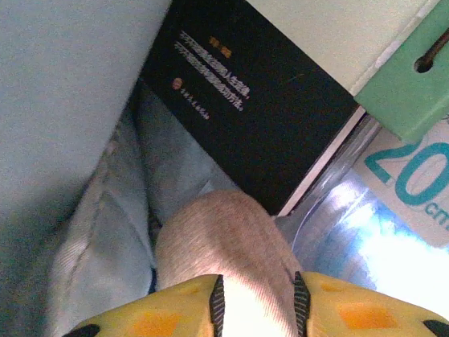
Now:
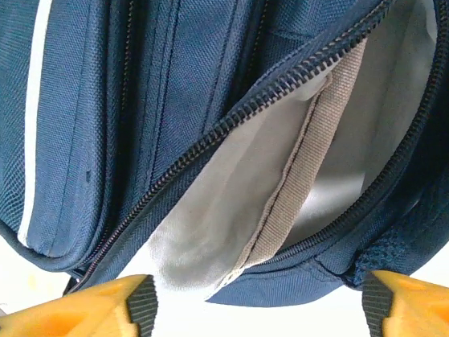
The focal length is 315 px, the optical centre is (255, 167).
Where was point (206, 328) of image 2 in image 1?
out of view
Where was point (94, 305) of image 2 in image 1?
on the gripper
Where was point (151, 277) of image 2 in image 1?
on the gripper
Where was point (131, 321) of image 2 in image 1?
on the gripper
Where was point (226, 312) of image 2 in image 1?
out of view
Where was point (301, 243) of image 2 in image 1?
out of view
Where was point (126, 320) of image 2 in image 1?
on the gripper
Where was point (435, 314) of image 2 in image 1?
on the gripper
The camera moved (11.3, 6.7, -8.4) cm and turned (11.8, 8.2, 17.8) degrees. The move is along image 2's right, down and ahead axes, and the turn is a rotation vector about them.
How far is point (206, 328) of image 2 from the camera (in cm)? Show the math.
Same point in image 1: out of view, so can't triangulate
Depth ≈ 23.1 cm
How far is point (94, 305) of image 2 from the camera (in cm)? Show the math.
Same point in image 1: it moves with the camera, so can't triangulate
Depth ≈ 7.1 cm
